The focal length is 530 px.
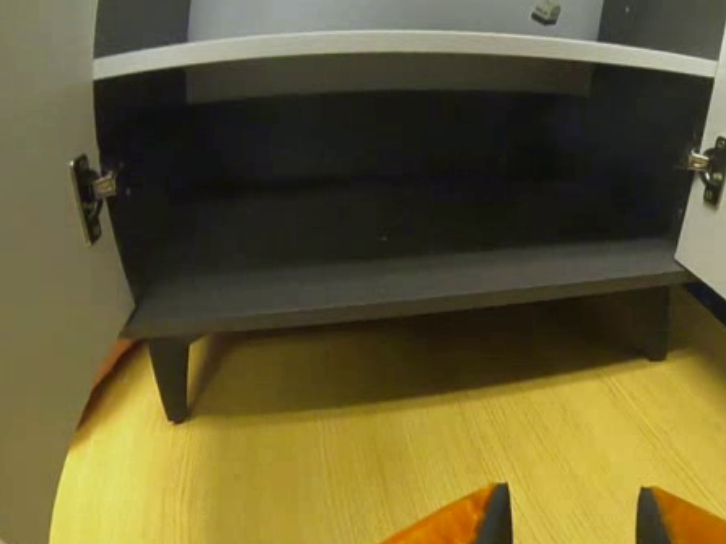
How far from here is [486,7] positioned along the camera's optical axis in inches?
20.34

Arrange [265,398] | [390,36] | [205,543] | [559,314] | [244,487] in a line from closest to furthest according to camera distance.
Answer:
[390,36]
[205,543]
[244,487]
[265,398]
[559,314]

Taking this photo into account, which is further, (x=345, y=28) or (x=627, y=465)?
(x=345, y=28)

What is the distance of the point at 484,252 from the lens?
0.384 meters

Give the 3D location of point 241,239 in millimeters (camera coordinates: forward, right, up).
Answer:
(431, -105, 30)

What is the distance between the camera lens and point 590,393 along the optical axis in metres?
0.392

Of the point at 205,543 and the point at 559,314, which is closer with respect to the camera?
the point at 205,543

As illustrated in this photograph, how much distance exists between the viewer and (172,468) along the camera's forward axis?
367 mm

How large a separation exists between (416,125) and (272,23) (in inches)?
8.71

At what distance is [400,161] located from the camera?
558 mm

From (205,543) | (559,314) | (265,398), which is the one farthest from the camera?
(559,314)

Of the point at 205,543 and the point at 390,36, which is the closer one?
the point at 390,36

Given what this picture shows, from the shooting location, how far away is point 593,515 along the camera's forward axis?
282mm

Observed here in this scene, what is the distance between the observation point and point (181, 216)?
1.581 feet

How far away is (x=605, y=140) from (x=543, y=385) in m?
0.300

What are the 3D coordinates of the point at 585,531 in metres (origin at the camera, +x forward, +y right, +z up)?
(0.271, 0.124, -0.191)

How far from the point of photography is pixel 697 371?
0.392m

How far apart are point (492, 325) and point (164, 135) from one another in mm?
382

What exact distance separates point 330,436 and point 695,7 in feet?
1.659

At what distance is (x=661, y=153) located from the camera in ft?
1.216

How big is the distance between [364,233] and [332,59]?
230 millimetres

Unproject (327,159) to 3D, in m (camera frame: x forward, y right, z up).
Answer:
(0.555, -0.045, 0.134)

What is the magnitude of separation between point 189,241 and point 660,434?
42.3 centimetres
